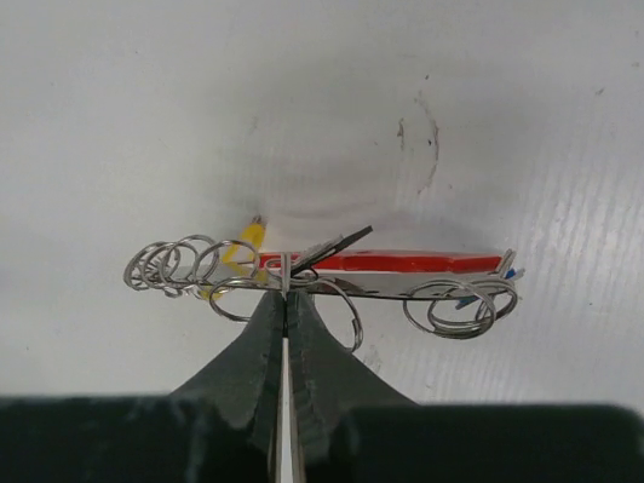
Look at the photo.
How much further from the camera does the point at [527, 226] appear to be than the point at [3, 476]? 22.2 cm
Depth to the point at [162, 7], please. 29.5 cm
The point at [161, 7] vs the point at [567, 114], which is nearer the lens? The point at [567, 114]
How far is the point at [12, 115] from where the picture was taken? 33.3 cm
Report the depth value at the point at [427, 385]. 27.2 cm
